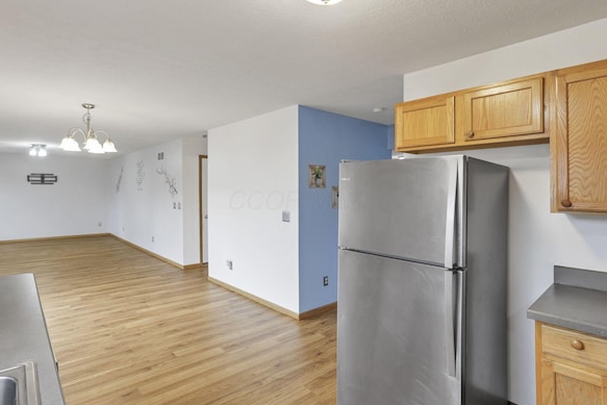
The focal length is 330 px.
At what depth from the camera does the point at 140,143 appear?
6293mm

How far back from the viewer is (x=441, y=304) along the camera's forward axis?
1.68 m

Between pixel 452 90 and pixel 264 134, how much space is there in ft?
7.29

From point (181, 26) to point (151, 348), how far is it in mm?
2631

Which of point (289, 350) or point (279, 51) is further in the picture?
point (289, 350)

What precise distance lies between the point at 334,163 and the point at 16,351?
3.30 metres

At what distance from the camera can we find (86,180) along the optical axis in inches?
370

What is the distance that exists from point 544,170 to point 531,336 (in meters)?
1.04

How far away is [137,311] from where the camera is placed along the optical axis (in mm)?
3825

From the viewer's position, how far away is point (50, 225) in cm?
885

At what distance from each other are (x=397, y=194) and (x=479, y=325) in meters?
0.83

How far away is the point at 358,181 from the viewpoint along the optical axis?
2.06 meters

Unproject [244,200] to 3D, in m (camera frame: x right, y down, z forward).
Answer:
(-0.78, -0.03, 4.36)

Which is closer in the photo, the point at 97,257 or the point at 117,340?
the point at 117,340

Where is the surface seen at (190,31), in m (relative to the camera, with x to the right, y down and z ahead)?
(-0.66, -0.99, 1.91)

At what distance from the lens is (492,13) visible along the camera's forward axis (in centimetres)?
175

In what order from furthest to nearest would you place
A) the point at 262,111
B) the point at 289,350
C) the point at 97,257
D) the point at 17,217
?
the point at 17,217
the point at 97,257
the point at 262,111
the point at 289,350

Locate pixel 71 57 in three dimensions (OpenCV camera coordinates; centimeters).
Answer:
(-160, -99, 224)

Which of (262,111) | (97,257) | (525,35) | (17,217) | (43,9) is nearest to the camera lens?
(43,9)

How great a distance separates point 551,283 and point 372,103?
88.9 inches

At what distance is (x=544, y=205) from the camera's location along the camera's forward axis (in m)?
2.08

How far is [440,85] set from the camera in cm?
245

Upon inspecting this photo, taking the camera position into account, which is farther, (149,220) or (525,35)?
(149,220)
